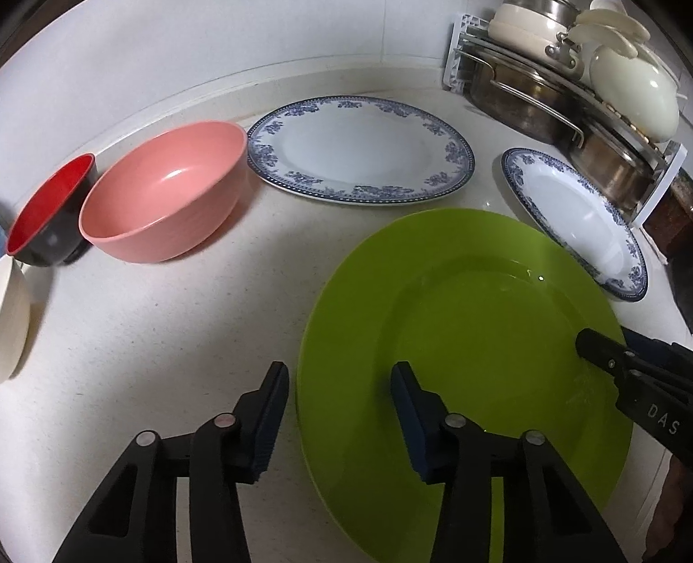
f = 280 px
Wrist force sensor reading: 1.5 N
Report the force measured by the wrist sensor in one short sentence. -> The wrist sensor measures a force of 1.5 N.
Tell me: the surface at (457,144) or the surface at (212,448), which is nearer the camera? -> the surface at (212,448)
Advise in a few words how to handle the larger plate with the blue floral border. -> Grip the rim gently, keep level
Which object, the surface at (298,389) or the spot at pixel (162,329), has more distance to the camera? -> the spot at pixel (162,329)
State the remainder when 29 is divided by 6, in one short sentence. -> The remainder is 5.
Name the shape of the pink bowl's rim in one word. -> Round
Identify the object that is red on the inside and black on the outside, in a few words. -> A small bowl
